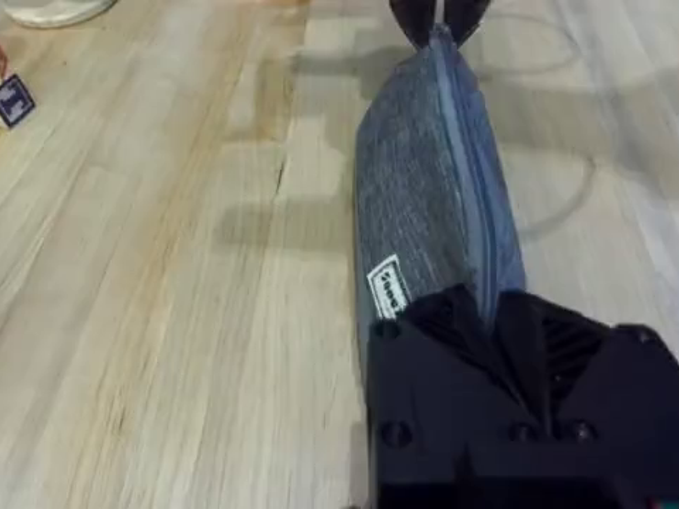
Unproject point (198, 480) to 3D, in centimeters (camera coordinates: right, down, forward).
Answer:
(-6.3, 10.2, 23.4)

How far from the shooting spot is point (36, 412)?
0.256 m

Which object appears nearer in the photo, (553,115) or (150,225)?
(150,225)

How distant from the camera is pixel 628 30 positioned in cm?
43.5

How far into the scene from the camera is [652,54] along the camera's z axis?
41.5cm

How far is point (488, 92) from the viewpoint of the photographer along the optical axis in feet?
1.284

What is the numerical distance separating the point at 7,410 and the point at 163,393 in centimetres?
7.5

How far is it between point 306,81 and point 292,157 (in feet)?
0.282

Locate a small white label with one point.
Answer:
[389,289]

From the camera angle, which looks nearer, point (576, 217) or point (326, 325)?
point (326, 325)

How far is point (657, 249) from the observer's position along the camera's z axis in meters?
0.300

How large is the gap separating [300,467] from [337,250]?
0.407ft

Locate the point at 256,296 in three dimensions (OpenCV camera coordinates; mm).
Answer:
(-46, 23, 290)

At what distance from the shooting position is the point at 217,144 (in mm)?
366

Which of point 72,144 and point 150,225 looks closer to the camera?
point 150,225

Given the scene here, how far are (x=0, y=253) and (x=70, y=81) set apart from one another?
0.556ft

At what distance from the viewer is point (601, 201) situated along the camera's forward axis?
12.73 inches

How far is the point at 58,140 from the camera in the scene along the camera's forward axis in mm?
374

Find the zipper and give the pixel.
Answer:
(463, 170)
